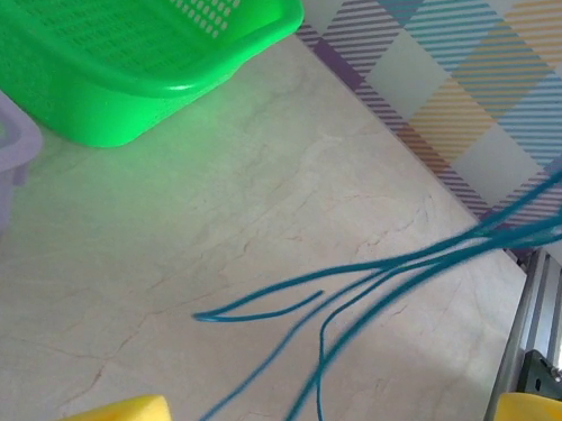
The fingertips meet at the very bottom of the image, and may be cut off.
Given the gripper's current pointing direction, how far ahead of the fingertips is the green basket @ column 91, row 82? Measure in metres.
0.171 metres
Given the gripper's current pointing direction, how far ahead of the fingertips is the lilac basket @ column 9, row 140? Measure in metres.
0.139 metres
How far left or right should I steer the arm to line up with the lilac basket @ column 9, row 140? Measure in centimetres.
left: 14.9 centimetres
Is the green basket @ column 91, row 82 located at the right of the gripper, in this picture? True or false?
false
